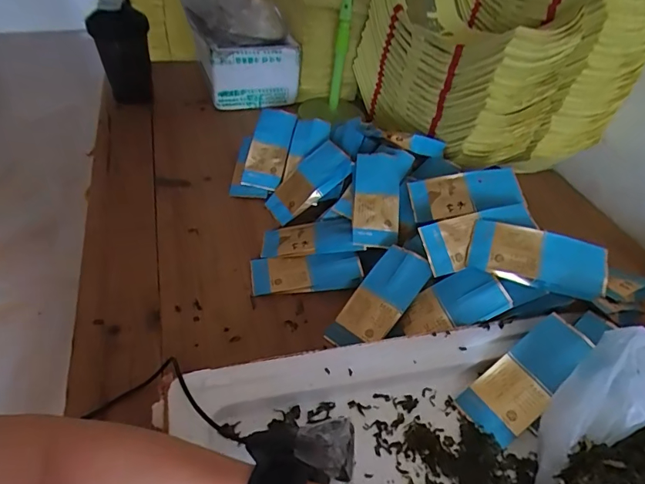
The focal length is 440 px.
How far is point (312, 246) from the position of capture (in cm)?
54.8

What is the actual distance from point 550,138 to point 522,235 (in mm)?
273

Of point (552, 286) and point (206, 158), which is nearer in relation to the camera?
point (552, 286)

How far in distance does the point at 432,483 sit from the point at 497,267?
21.3cm

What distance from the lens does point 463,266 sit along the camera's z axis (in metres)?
0.462

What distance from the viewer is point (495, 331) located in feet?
1.456

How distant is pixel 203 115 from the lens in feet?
2.769

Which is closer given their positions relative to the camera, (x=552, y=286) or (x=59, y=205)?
(x=552, y=286)

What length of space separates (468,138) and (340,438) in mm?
438

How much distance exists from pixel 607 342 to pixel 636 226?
40.3 centimetres

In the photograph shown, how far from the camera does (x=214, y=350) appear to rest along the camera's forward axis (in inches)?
17.94

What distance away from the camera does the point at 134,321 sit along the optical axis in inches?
18.21

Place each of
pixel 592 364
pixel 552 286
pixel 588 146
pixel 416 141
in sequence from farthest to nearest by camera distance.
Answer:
1. pixel 588 146
2. pixel 416 141
3. pixel 552 286
4. pixel 592 364

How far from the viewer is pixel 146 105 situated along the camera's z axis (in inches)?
29.78

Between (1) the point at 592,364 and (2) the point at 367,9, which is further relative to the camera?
(2) the point at 367,9

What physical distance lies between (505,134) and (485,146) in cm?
3.5

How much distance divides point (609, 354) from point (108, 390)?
0.443m

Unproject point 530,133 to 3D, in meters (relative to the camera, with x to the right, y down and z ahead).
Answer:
(0.303, -0.157, 0.641)

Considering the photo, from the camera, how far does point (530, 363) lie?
41.2 cm

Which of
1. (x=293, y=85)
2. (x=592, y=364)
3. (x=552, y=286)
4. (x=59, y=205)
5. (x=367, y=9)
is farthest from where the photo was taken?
(x=59, y=205)

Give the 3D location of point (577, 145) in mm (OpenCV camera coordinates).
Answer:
(392, -149, 678)

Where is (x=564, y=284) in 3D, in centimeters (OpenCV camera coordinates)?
(23.7, 4.2, 43.2)

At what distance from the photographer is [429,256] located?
46.5cm
